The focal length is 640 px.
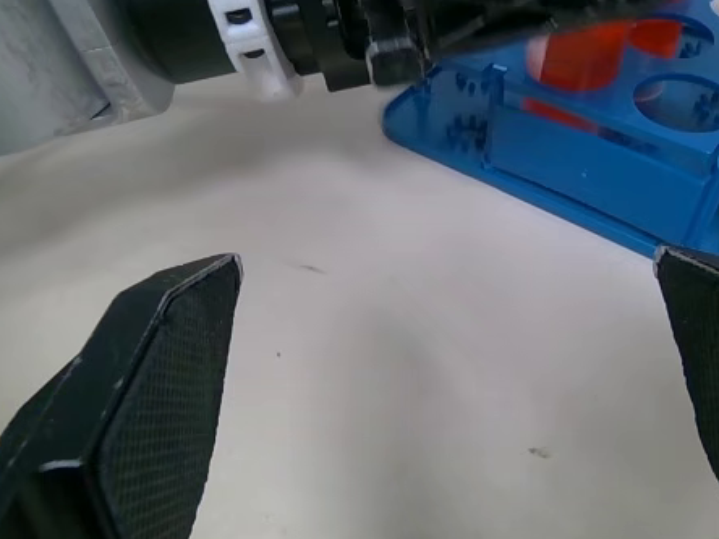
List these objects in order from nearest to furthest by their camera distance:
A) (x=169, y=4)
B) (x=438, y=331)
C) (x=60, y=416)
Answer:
1. (x=60, y=416)
2. (x=169, y=4)
3. (x=438, y=331)

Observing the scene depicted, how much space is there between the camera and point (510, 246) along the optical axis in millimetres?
205

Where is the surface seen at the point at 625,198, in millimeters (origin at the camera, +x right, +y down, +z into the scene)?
(80, -21, 188)

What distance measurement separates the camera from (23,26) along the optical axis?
0.425 feet

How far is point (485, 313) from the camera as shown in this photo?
0.189 meters

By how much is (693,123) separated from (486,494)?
122 millimetres

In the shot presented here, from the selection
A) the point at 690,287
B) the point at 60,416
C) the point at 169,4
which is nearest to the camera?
the point at 60,416

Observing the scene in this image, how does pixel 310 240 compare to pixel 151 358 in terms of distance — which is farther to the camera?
pixel 310 240

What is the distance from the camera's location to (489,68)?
194 millimetres

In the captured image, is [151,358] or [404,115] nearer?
[151,358]

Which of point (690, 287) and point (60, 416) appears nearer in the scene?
point (60, 416)

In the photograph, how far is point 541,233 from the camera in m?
0.208

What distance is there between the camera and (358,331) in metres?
0.188

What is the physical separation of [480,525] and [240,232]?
11.9 cm

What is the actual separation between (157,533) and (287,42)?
0.336 ft

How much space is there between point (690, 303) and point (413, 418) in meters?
0.093

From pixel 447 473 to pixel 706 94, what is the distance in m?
0.136

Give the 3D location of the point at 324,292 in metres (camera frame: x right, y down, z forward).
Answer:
(-0.011, 0.007, 0.198)

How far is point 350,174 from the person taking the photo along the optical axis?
23.2 centimetres

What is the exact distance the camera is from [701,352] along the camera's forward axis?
0.086 meters

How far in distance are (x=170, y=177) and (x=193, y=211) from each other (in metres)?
0.021

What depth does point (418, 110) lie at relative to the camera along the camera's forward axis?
0.238 metres

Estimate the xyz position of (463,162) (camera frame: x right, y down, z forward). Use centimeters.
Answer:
(3.7, -3.8, 22.2)
